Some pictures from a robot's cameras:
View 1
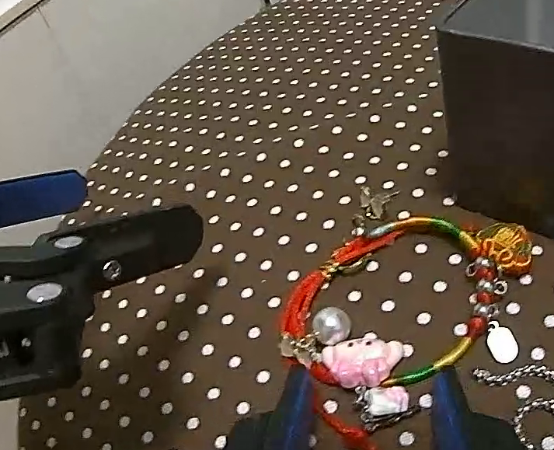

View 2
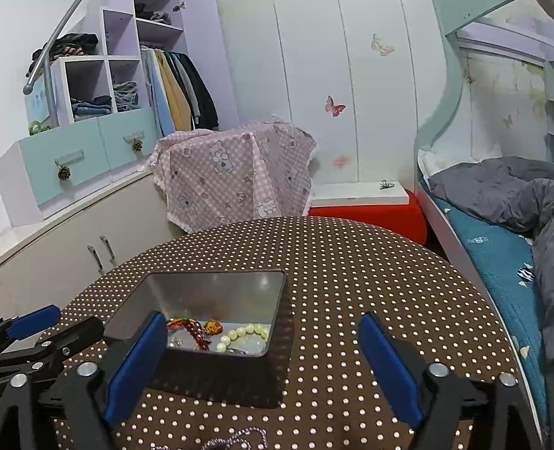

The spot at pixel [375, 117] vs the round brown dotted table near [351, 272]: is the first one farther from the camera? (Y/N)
Y

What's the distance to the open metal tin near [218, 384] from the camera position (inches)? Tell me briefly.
Close to 6.5 inches.

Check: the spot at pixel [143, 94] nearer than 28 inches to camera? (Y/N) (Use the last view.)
N

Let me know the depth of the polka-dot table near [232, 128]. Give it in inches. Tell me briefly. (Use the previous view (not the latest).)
I'd say 9.2 inches.

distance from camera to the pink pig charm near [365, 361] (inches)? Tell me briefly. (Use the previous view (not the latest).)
Roughly 4.8 inches from the viewpoint.

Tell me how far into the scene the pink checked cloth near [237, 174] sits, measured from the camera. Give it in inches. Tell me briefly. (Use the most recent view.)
41.5 inches, roughly.

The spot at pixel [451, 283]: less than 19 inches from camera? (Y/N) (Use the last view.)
Y

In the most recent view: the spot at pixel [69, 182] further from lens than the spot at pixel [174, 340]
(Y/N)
Y

